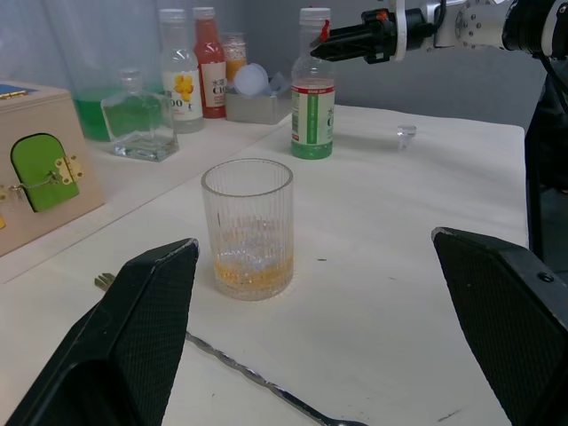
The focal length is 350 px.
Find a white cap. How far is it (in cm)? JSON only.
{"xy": [311, 15], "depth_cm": 43.1}
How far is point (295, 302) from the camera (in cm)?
27.6
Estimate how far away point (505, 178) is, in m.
0.446
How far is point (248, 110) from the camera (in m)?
0.649
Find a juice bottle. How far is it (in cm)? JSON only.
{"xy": [209, 53], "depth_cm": 64.4}
